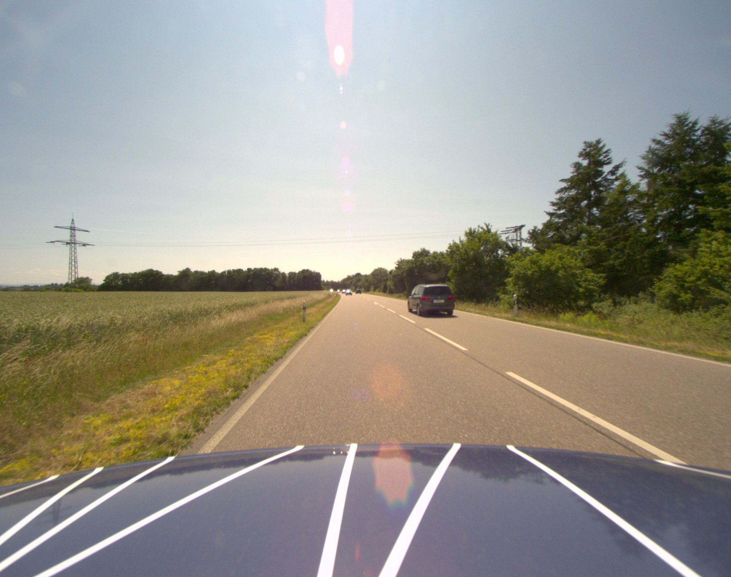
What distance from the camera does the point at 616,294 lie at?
21.7m

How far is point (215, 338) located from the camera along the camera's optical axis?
1066 cm

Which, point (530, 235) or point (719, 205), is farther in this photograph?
point (530, 235)

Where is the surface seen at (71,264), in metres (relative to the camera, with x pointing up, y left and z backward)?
(4.37, 53.56, -53.49)

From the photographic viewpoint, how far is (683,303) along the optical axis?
14.8m

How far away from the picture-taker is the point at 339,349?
27.4 ft

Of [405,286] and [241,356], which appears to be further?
[405,286]

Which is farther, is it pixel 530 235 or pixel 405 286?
pixel 405 286

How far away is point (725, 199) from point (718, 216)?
3.10 m

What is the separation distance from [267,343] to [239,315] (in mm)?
8146

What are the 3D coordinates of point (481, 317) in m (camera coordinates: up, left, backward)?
(-1.52, -5.93, -15.89)

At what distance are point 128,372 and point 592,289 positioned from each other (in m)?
20.9

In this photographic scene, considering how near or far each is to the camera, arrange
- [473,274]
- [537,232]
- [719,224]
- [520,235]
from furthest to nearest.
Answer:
[520,235] → [537,232] → [473,274] → [719,224]

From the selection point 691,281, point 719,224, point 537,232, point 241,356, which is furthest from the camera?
point 537,232

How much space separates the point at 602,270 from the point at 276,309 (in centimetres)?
2486

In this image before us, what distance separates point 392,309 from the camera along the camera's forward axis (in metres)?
23.8

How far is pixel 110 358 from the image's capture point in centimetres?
727

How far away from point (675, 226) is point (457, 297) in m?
17.7

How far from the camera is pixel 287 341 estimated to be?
32.2 ft

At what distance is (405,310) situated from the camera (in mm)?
22099

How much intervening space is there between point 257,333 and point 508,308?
17502mm

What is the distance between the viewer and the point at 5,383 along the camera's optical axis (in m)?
4.82

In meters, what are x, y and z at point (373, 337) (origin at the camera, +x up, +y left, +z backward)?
(-1.68, -0.24, -10.47)
